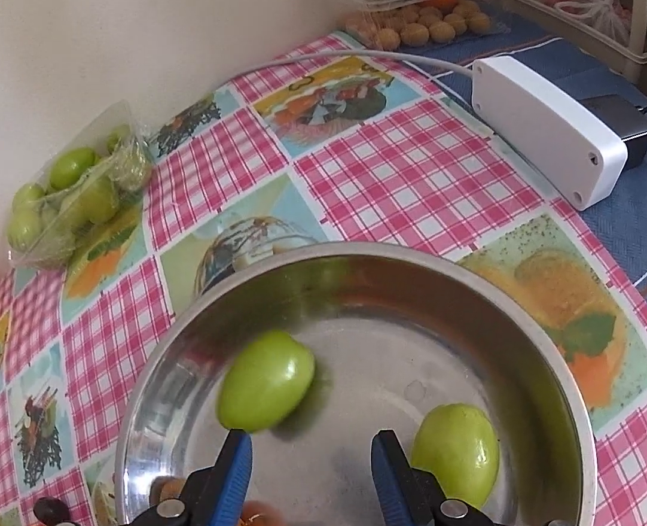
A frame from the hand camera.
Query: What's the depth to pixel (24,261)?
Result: approx. 27.1 cm
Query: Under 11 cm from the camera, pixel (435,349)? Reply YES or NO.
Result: NO
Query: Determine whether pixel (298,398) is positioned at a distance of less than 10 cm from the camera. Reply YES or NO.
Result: NO
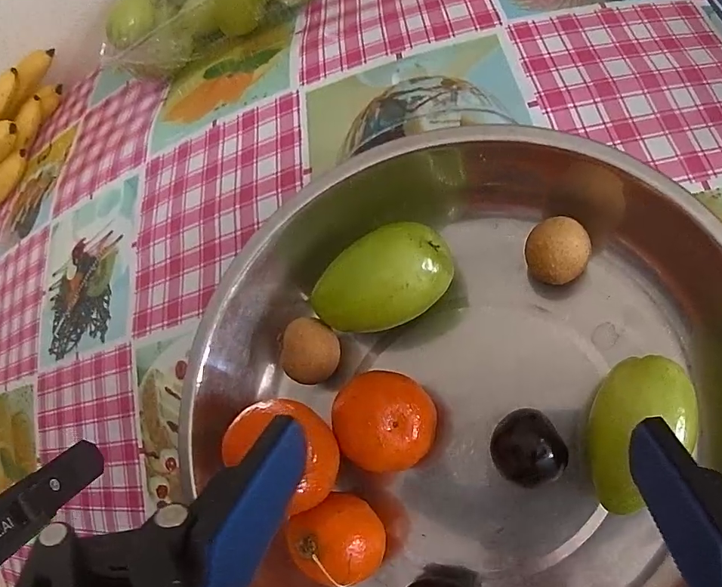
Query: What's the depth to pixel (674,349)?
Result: approx. 14.4 cm
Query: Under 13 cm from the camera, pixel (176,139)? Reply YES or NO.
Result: NO
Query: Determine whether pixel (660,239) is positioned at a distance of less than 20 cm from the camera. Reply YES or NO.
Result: YES
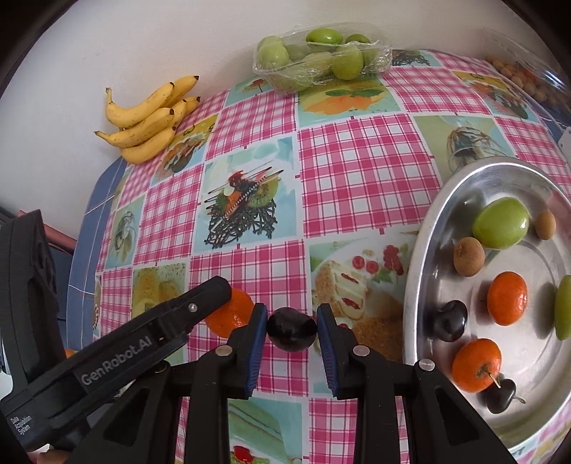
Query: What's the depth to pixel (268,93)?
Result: approx. 26.5 cm
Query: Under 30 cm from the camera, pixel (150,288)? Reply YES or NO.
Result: YES
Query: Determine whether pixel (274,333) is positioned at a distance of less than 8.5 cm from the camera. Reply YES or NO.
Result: NO
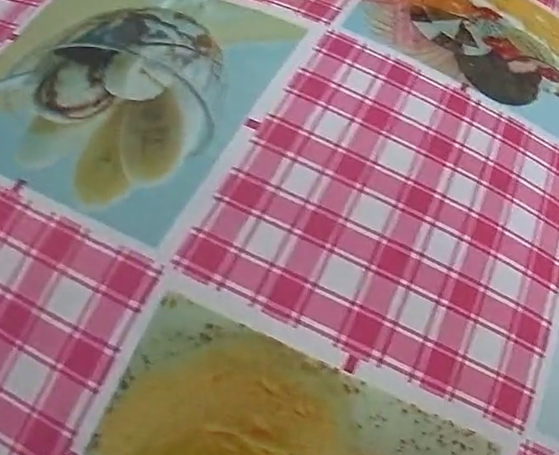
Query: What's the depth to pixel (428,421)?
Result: approx. 14.3 cm
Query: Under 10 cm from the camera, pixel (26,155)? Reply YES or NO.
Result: NO
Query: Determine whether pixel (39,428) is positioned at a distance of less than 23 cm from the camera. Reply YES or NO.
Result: YES
